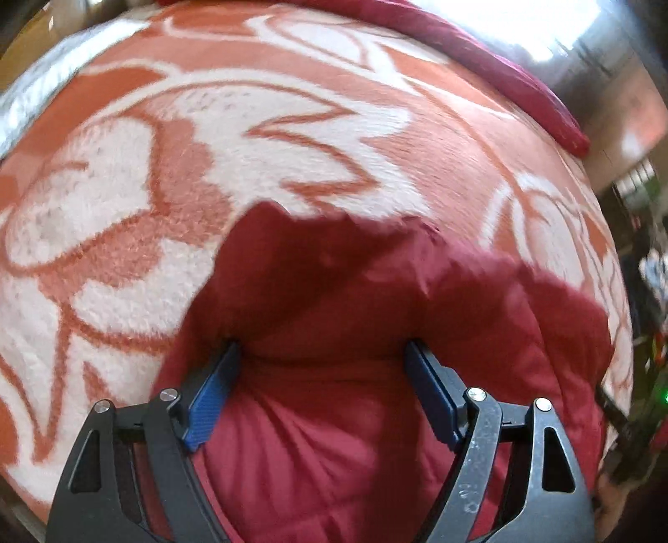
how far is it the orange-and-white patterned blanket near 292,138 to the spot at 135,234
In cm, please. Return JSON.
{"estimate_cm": 16.0}

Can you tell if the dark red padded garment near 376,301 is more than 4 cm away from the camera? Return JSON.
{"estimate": true}

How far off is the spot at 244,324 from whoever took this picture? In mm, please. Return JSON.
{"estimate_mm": 109}

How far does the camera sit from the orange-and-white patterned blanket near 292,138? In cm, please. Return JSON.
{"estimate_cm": 21.4}

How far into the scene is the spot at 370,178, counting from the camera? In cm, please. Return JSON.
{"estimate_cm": 21.4}

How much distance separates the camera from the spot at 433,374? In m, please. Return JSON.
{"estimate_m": 0.087}

